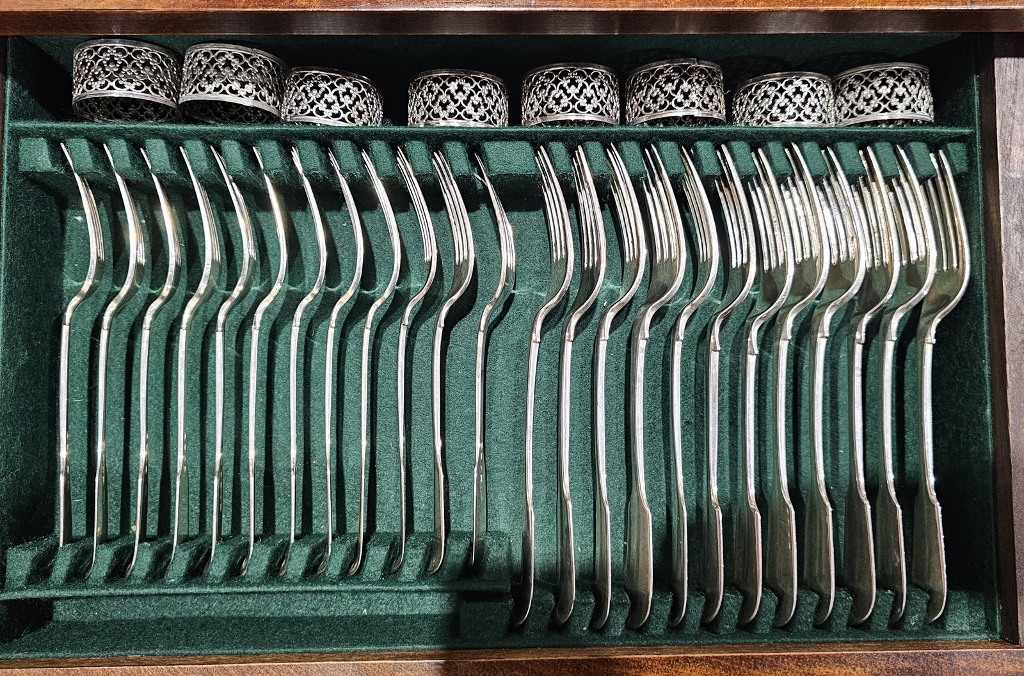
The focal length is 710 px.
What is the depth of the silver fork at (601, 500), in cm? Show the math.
Edge pixels: (626, 168), (595, 629)
Real size: about 19.0 cm
Size in the image = sqrt((626 - 595)^2 + (629 - 168)^2) = 462 px
Depth = focal length * real size / size in the image = 710 * 19.0 / 462 = 29.2 cm
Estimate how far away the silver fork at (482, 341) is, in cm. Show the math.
Edge pixels: (477, 152), (475, 566)
Real size: about 16.9 cm
Size in the image = sqrt((477 - 475)^2 + (566 - 152)^2) = 414 px
Depth = focal length * real size / size in the image = 710 * 16.9 / 414 = 29.0 cm
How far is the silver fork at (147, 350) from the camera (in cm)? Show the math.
Edge pixels: (157, 177), (130, 574)
Real size: about 16.2 cm
Size in the image = sqrt((157 - 130)^2 + (574 - 177)^2) = 398 px
Depth = focal length * real size / size in the image = 710 * 16.2 / 398 = 28.9 cm
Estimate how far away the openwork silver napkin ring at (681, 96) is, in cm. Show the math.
Edge pixels: (624, 93), (724, 93)
Real size: about 4.0 cm
Size in the image = 724 - 624 = 100 px
Depth = focal length * real size / size in the image = 710 * 4.0 / 100 = 28.4 cm
